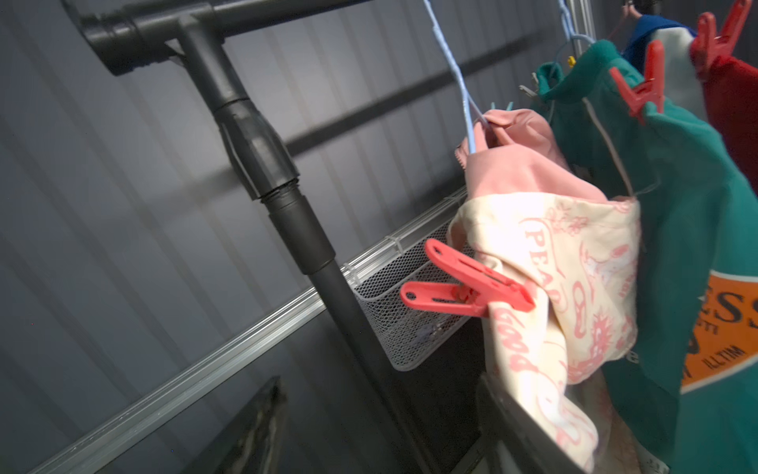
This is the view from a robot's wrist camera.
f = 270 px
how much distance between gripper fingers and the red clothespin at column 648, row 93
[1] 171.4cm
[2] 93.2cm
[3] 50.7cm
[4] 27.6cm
[4] 27.6cm

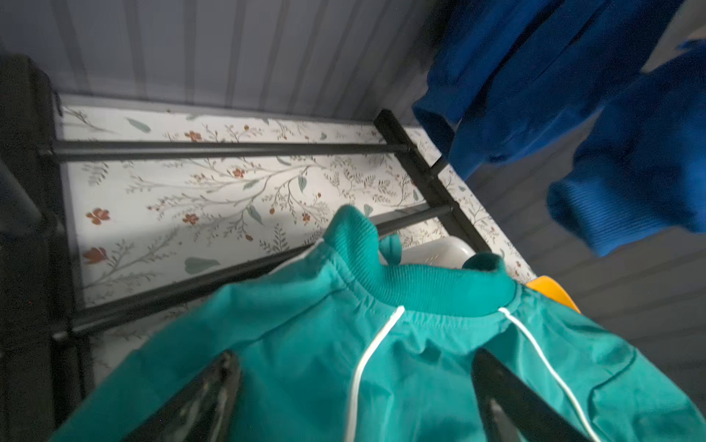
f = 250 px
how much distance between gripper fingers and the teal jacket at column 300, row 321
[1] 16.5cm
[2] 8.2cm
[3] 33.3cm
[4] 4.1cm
[4] 4.1cm

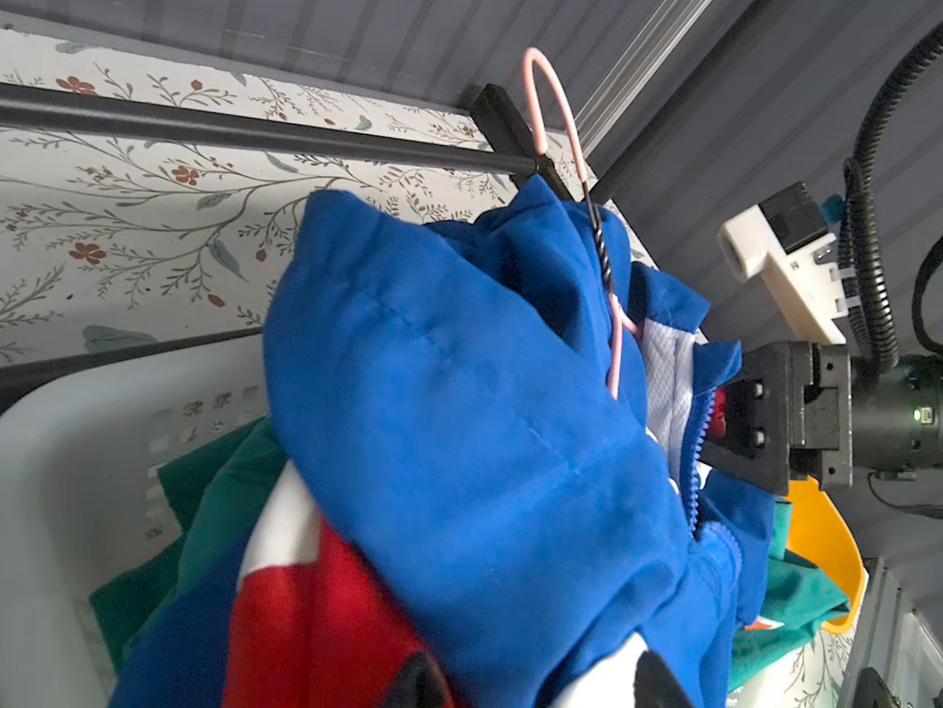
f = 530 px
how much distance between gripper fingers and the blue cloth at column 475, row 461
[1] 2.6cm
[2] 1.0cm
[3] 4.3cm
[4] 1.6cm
[3] 4.3cm

